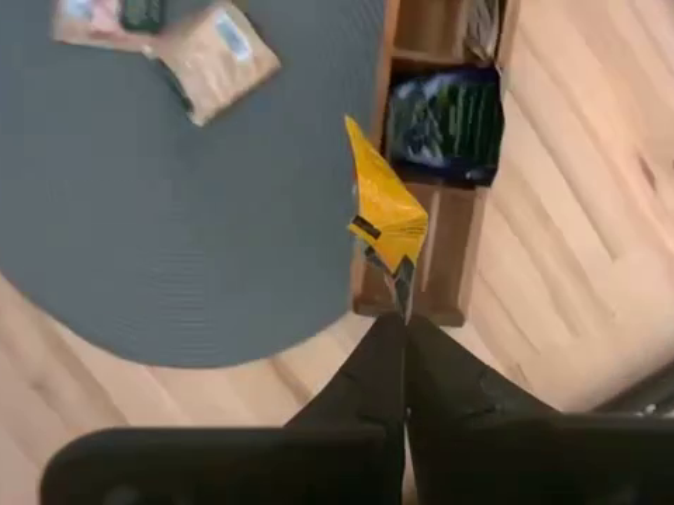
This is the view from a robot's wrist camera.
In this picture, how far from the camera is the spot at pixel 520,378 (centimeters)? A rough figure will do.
It's 34 centimeters away.

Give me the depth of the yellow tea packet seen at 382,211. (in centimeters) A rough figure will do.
Depth: 12 centimeters.

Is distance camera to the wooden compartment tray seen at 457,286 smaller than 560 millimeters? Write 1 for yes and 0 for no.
1

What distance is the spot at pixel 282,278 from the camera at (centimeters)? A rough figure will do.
I'd say 35 centimeters.

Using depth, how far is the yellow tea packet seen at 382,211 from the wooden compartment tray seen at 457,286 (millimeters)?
Roughly 192 millimeters in a straight line.

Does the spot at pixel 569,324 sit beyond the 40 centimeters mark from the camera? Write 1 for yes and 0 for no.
0

